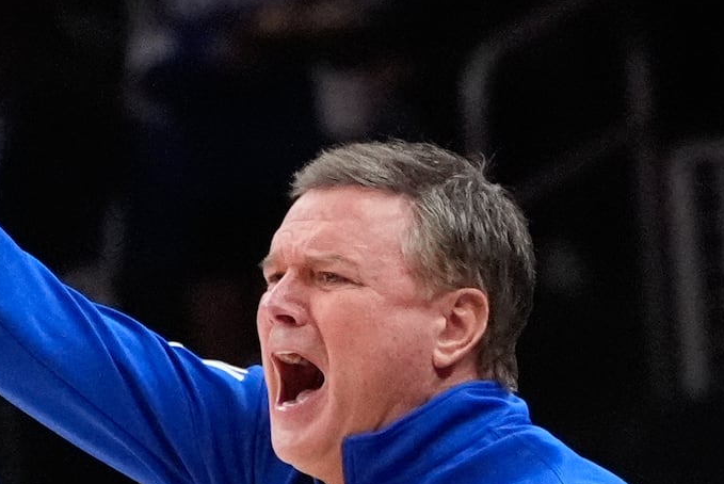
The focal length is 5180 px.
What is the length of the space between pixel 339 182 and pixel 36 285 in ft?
1.82

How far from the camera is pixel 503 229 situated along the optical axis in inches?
268

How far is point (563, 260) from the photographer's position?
1616cm

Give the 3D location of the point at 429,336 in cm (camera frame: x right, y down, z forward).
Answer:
(9, 12, 663)

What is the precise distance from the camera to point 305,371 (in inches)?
265

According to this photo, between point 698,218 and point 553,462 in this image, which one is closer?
point 553,462

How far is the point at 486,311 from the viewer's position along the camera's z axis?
6735 millimetres

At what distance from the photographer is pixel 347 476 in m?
6.58

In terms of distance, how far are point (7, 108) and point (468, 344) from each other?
9.09 meters

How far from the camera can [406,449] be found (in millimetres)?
6491

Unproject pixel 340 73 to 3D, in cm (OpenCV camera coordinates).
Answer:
(-6, -50, 1547)

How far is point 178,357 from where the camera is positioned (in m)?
7.21

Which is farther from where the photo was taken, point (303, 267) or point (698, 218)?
point (698, 218)

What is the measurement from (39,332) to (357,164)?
1.76 feet

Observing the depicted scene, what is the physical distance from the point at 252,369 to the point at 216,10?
8911mm

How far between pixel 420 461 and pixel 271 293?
13.9 inches

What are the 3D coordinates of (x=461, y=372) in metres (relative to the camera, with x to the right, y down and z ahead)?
(0.13, 0.17, 6.72)

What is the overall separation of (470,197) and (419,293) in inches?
8.6

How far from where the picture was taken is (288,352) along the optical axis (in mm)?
6635

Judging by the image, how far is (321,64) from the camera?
50.7ft
